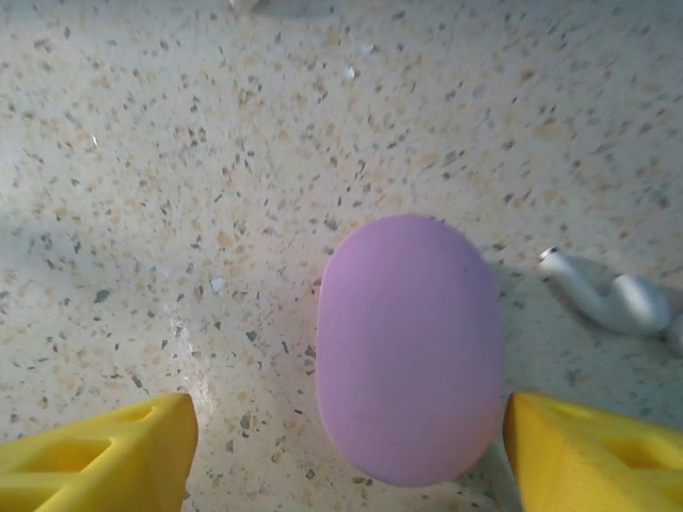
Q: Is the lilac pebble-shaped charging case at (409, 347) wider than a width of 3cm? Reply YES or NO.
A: YES
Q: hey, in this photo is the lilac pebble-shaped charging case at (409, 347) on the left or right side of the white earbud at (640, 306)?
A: Left
